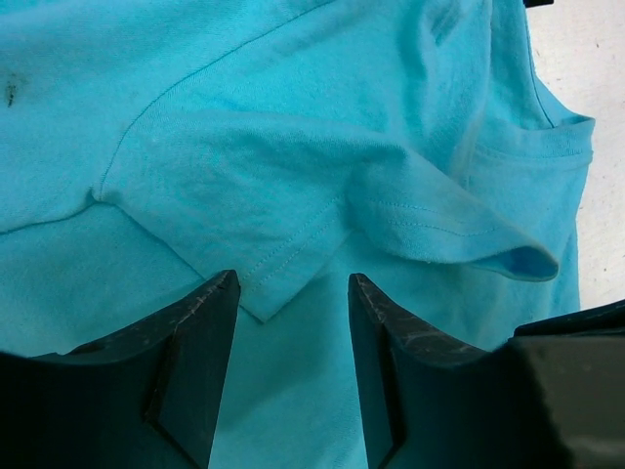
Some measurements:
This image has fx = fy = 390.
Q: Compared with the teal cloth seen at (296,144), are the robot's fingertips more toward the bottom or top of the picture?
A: bottom
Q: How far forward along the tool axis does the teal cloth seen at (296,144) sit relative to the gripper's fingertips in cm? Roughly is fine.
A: 4
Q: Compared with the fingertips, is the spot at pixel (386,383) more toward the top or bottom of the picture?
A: bottom
